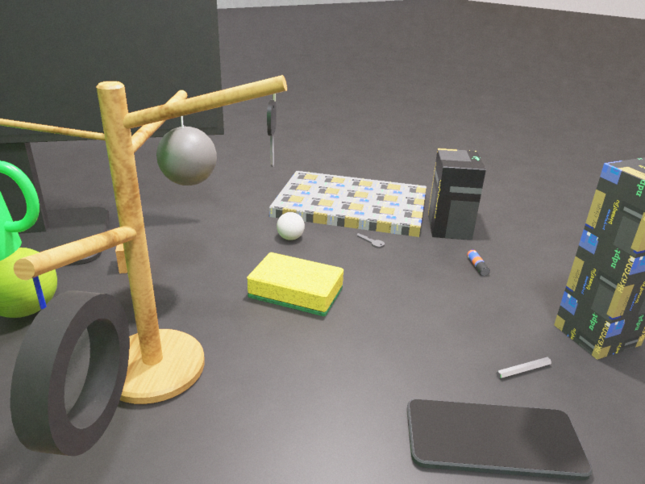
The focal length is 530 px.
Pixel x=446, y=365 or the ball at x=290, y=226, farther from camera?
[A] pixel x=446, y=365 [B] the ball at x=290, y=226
B
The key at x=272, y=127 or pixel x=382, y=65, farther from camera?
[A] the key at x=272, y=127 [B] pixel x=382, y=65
B
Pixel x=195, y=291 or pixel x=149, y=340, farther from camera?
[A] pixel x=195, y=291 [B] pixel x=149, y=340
A
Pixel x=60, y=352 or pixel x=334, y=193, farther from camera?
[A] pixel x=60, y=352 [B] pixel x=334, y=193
B
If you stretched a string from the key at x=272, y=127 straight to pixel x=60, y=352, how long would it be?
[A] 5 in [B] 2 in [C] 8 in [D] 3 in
C
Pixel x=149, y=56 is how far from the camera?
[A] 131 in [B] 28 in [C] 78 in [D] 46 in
B
